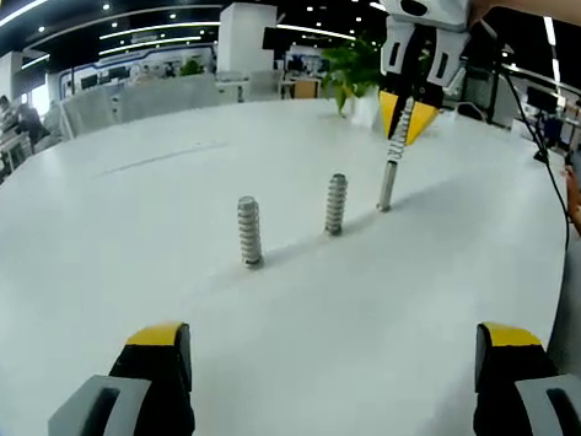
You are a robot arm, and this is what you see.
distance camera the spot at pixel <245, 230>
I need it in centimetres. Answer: ~19.0 cm
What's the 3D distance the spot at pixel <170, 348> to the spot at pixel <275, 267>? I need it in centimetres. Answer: ~13.7 cm
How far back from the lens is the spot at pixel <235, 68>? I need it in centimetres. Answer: ~437.8 cm
